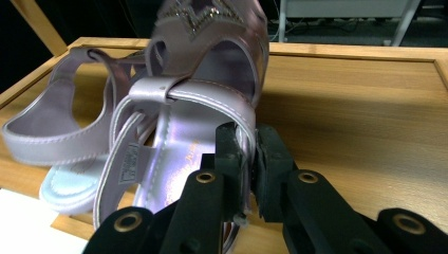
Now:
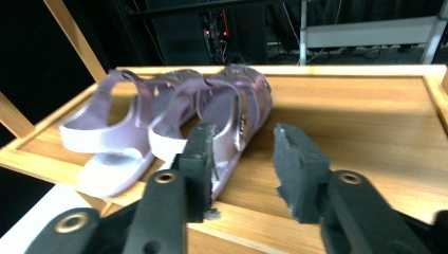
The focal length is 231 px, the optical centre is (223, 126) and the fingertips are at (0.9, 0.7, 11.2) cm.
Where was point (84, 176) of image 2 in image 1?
[46, 187]
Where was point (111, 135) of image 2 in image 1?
[81, 141]
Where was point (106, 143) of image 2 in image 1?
[74, 151]
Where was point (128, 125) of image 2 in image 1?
[103, 124]
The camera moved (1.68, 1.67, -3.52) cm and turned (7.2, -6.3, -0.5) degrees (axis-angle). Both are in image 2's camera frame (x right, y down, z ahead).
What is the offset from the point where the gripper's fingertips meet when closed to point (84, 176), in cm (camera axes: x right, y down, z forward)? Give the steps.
Same point in image 1: (46, 187)
Lens distortion: small
With the camera's turn undone = (46, 187) rotated by (-7.2, 6.3, 0.5) degrees = (77, 212)
Shift in y = 212 - 176 = 36 px
Pixels from centre = 212 - 126 = 86 px
Depth = (focal length * move down - pixels from centre * move ahead) / shift = (231 * 1.67 - 86 * (-3.52)) / 36 = (385.77 - (-302.72)) / 36 = 688.49 / 36 = 19.1 cm
Right of the camera ~ -11.7 cm
Down from the camera ~ 4.1 cm
From the fingertips = (right, down, depth) - fingertips = (-11.7, 4.1, 19.1) - (0.9, 0.7, 11.2) = (-12.6, 3.4, 7.9) cm
If I closed now, would that point be between the fingertips? no
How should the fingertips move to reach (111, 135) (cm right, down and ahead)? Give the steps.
Same point in image 1: (81, 141)
Lens distortion: small
With the camera's turn undone = (81, 141) rotated by (-7.2, 6.3, 0.5) degrees = (112, 168)
Shift in y = 168 - 135 = 33 px
Pixels from centre = 168 - 126 = 42 px
Depth = (focal length * move down - pixels from centre * move ahead) / shift = (231 * 1.67 - 42 * (-3.52)) / 33 = (385.77 - (-147.84)) / 33 = 533.61 / 33 = 16.2 cm
Right of the camera = (x - centre x) * depth / focal length = (111 - 223) * 16.2 / 231 = -7.9 cm
Down from the camera = (y - centre y) * depth / focal length = (135 - 126) * 16.2 / 231 = 0.6 cm
From the fingertips = (right, down, depth) - fingertips = (-7.9, 0.6, 16.2) - (0.9, 0.7, 11.2) = (-8.8, -0.1, 5.0) cm
If I closed now, would that point be between the fingertips? no
